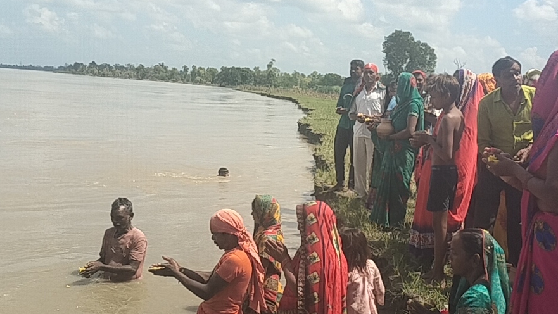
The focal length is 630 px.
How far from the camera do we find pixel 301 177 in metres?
13.6

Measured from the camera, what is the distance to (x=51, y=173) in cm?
1349

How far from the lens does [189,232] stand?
876cm

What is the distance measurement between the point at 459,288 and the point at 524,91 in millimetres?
2396

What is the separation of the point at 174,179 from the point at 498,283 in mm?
10443

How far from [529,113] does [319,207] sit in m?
2.21

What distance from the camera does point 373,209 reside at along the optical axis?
23.0 feet

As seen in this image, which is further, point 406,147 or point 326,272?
point 406,147

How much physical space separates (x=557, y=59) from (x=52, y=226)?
7.60 m

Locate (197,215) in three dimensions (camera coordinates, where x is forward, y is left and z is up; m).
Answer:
(9.81, 1.25, -0.91)

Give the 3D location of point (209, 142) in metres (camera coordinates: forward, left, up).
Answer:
(20.86, 2.26, 0.49)

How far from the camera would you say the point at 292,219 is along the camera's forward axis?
945 cm

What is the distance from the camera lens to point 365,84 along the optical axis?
825 cm

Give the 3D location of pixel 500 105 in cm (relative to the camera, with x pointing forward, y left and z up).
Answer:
(511, -183, 43)

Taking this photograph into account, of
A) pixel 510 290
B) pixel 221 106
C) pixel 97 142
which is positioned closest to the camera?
pixel 510 290

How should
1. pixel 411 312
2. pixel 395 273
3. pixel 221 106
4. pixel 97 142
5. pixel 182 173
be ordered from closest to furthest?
pixel 411 312, pixel 395 273, pixel 182 173, pixel 97 142, pixel 221 106

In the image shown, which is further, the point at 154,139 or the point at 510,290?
the point at 154,139

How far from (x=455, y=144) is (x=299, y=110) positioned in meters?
37.5

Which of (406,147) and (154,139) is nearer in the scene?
(406,147)

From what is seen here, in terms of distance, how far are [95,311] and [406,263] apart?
291 centimetres

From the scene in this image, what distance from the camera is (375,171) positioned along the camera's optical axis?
7606 millimetres

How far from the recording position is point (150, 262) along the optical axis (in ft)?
24.3

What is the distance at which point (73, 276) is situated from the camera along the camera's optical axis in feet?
22.2
